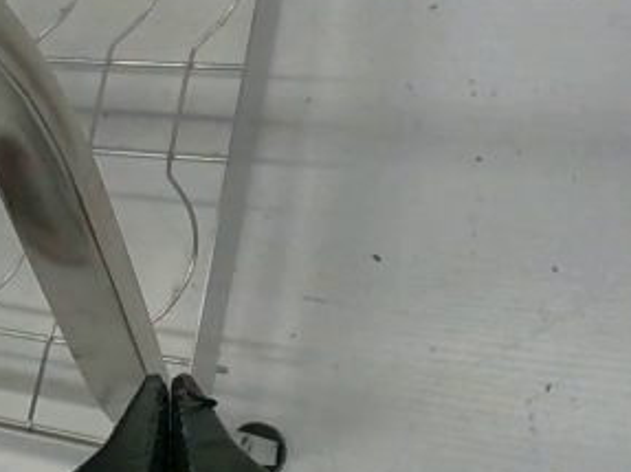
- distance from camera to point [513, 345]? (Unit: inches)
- 13.7 in, roughly.
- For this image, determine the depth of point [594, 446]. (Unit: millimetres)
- It's roughly 335 mm from the lens.
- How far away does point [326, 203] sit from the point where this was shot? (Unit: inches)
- Somewhere near 14.8 in.
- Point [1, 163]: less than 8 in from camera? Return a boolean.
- true
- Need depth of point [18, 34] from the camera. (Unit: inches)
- Its depth is about 5.2 in.
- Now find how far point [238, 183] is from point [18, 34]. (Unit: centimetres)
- roughly 24.8 cm
